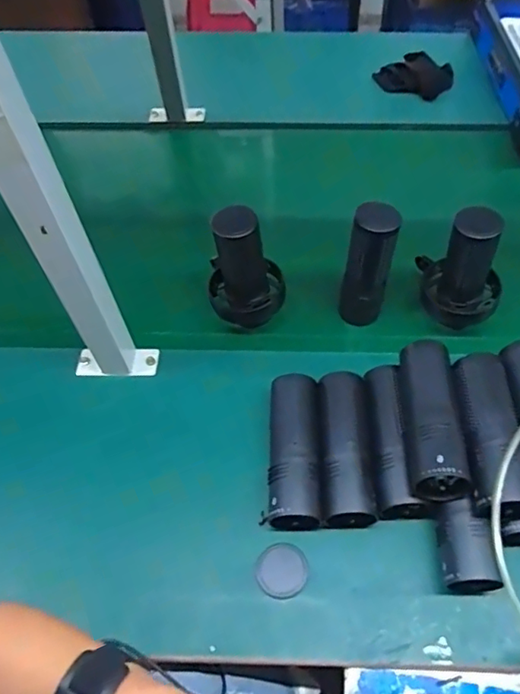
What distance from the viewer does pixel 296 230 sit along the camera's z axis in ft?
2.91

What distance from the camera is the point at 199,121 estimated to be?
3.355 feet

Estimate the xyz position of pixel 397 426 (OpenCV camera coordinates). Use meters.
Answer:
(0.149, 0.086, 0.569)

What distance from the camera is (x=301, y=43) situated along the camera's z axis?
53.95 inches

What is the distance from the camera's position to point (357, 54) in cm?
140.0

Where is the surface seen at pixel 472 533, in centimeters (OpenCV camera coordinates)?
(20.3, 17.7, 50.0)

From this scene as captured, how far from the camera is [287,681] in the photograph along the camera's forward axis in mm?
577

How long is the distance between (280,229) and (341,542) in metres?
0.52

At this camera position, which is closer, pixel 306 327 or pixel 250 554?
pixel 250 554

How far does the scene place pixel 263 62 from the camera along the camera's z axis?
1.40m

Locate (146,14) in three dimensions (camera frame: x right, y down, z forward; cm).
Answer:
(-20.9, -62.4, 103.6)

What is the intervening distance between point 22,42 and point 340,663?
50.70 inches

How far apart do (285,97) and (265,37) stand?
0.19m

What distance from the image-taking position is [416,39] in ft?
4.35

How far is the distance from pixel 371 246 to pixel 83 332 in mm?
350

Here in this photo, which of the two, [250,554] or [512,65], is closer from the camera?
[250,554]

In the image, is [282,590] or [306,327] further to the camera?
[306,327]

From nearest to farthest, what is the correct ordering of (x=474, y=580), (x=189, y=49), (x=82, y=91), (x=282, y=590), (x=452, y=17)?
(x=474, y=580) < (x=282, y=590) < (x=82, y=91) < (x=189, y=49) < (x=452, y=17)

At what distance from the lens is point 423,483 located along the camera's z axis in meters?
0.51

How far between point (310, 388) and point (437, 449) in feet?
0.53

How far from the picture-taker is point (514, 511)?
491mm

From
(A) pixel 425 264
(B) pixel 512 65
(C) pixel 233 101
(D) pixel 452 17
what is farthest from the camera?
(D) pixel 452 17

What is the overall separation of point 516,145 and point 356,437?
66.8 cm
